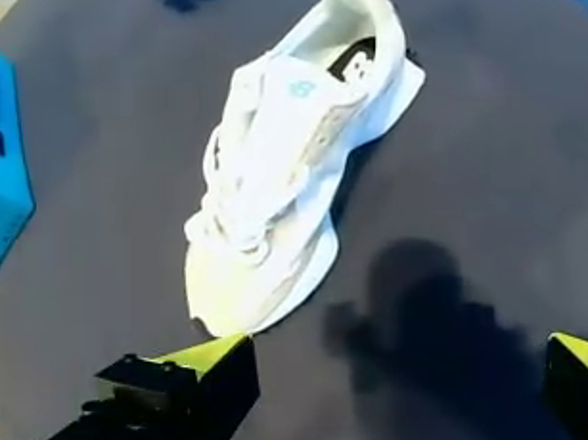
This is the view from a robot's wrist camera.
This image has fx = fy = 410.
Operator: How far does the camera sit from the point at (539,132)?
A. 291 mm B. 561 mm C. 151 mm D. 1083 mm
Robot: A. 291 mm
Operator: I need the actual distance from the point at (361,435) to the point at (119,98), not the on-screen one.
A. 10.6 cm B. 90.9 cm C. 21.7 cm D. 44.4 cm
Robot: D. 44.4 cm
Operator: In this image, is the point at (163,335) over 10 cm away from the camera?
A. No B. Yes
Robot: B. Yes
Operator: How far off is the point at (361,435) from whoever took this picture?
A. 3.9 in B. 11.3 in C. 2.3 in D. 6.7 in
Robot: B. 11.3 in
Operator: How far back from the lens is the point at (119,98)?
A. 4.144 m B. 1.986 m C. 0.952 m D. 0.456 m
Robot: D. 0.456 m
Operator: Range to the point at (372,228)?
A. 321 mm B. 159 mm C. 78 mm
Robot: A. 321 mm
